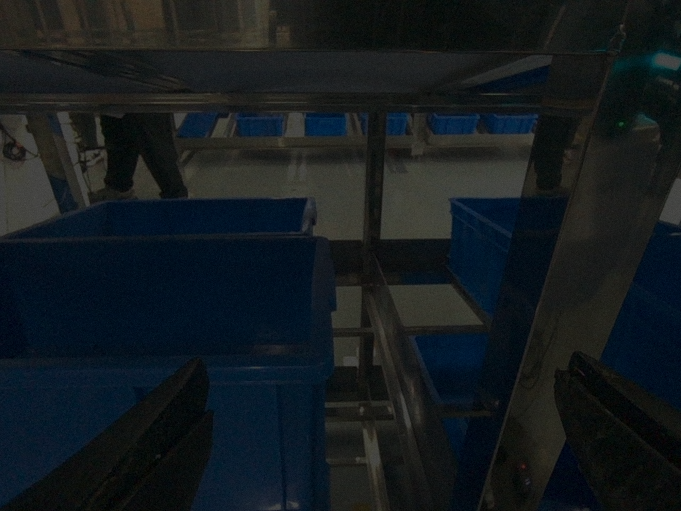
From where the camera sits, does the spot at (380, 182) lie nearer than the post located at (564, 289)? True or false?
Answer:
false
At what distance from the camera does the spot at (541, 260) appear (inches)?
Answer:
7.0 inches
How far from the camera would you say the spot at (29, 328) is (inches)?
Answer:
24.5 inches
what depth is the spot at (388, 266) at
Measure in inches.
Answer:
39.6 inches
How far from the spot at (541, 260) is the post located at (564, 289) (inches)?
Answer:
0.6 inches
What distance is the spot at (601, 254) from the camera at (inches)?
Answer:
6.5 inches
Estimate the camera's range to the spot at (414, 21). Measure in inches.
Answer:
4.9 inches
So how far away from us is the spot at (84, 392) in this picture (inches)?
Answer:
12.0 inches
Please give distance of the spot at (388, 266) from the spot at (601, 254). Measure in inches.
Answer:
33.1 inches
